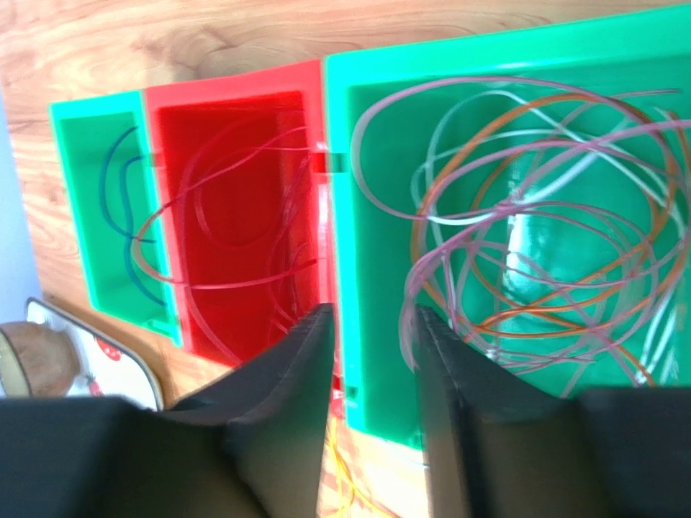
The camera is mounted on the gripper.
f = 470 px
Taking depth into account, what's the distance between the red bin at (235, 140) and point (32, 170)? Tell me briefly. Answer: About 46.0 centimetres apart.
ok so point (235, 388) and the red bin at (235, 140), which one is further away from the camera in this shot
Tell me briefly. Answer: I'd go with the red bin at (235, 140).
what depth is point (32, 170) at
Tell me briefly. Answer: The depth is 58.8 centimetres.
Please give distance of point (566, 269) from point (545, 318). Tell me briefly. Answer: 2.4 centimetres
Estimate the camera's range to point (239, 172). Tell me briefly. Answer: The depth is 26.8 centimetres.
Which object, point (566, 269) or point (638, 47), has more distance to the camera? Tell me briefly. Answer: That would be point (566, 269).
What depth would a depth sensor at the camera report for point (545, 318)? Tell me briefly. Answer: The depth is 20.1 centimetres.
